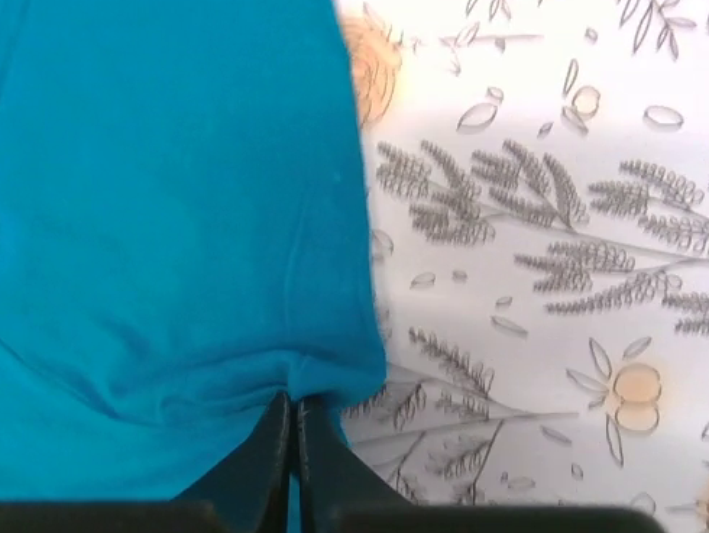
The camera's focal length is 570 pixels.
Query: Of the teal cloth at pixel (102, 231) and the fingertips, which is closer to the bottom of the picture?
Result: The fingertips.
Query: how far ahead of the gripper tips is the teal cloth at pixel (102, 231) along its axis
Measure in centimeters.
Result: 4.2
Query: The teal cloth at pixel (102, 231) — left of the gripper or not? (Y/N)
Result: Y.
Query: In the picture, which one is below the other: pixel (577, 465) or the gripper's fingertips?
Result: Pixel (577, 465).
